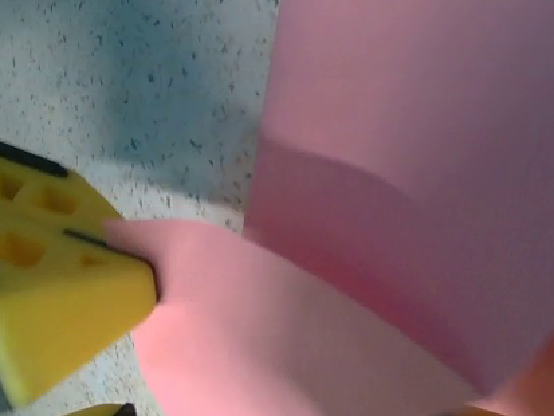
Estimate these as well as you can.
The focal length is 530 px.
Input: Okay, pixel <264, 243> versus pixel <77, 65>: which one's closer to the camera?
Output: pixel <264, 243>
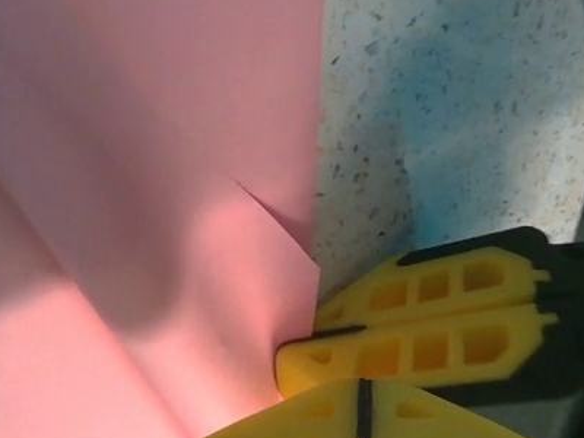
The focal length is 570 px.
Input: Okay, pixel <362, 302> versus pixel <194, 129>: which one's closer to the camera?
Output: pixel <194, 129>
